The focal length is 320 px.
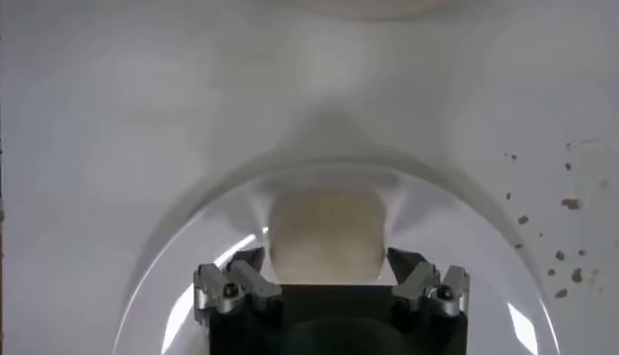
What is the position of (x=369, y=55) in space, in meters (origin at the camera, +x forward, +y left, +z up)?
(0.257, -0.048, 0.097)

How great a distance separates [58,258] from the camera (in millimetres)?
250

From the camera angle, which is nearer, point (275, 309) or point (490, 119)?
point (275, 309)

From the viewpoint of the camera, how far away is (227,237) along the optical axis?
0.767 feet

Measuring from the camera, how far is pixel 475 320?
24.3 cm

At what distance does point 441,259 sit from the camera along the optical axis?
0.793 feet

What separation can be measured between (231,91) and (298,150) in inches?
2.80

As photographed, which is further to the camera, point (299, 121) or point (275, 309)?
point (299, 121)

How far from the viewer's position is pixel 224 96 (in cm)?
25.6

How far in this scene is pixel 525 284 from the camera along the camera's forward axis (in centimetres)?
23.2

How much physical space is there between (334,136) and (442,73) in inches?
3.97

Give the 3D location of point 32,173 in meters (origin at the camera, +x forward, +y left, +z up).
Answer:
(0.252, 0.218, 0.004)

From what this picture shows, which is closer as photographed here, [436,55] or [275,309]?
[275,309]

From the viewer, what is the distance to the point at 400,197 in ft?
0.76

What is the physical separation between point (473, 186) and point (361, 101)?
11.1 cm

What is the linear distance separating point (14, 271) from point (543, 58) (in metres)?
0.45

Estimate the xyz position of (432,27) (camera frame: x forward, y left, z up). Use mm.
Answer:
(258, -99, 121)

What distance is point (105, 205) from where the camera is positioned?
252 millimetres

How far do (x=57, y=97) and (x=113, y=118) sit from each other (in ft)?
0.16

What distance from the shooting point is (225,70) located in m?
0.26

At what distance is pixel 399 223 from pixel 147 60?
234 millimetres
